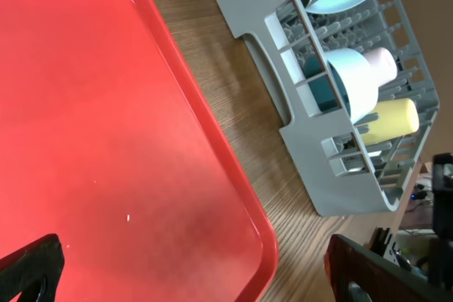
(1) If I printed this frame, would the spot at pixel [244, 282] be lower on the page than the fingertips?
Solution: Yes.
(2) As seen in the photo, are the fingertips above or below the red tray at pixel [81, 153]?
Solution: In the photo, the fingertips are below the red tray at pixel [81, 153].
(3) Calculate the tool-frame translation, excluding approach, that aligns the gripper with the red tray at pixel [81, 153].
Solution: It's 10.3 cm to the left and 3.7 cm down in the gripper's frame.
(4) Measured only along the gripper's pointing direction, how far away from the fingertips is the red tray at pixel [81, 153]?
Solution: Around 14.9 cm forward.
